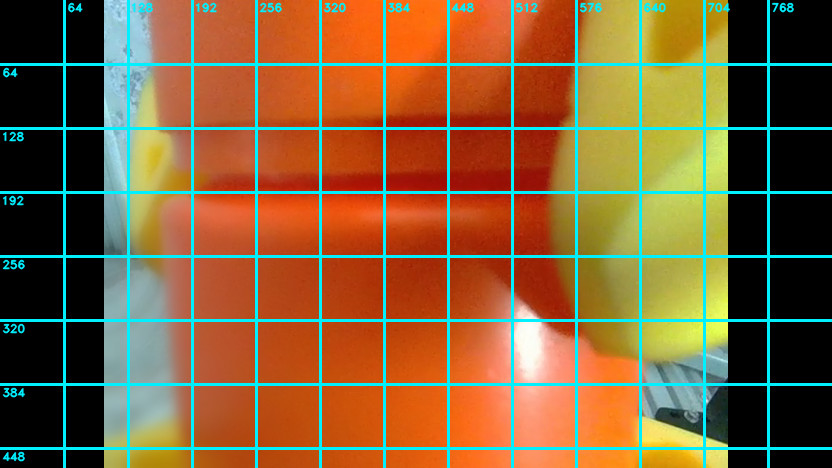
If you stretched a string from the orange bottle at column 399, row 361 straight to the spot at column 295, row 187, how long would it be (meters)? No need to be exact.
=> 0.02 meters
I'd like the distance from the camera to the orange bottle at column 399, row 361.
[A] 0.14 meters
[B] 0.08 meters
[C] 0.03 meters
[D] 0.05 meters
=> [D] 0.05 meters
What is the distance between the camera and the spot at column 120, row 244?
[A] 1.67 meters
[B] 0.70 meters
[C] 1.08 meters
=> [B] 0.70 meters
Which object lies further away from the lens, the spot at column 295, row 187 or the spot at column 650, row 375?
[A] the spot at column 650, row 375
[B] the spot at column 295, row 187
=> [A] the spot at column 650, row 375
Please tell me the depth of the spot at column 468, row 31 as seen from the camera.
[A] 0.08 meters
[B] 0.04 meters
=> [B] 0.04 meters
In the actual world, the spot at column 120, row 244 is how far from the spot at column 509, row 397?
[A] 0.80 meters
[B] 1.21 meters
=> [A] 0.80 meters
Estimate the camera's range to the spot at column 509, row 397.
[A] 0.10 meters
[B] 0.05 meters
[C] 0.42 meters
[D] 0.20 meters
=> [B] 0.05 meters
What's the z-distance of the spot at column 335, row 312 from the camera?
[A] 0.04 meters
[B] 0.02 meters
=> [A] 0.04 meters
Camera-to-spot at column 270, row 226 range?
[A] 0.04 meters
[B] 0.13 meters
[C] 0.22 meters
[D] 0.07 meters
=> [A] 0.04 meters
